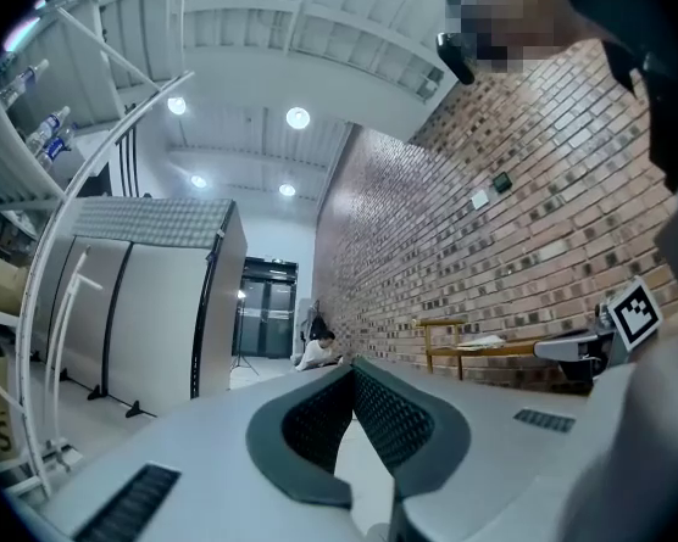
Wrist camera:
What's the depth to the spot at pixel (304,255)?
around 5.37 m
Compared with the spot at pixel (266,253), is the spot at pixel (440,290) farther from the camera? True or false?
false
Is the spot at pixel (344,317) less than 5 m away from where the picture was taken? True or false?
true
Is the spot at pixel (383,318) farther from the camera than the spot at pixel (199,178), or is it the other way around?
the spot at pixel (199,178)
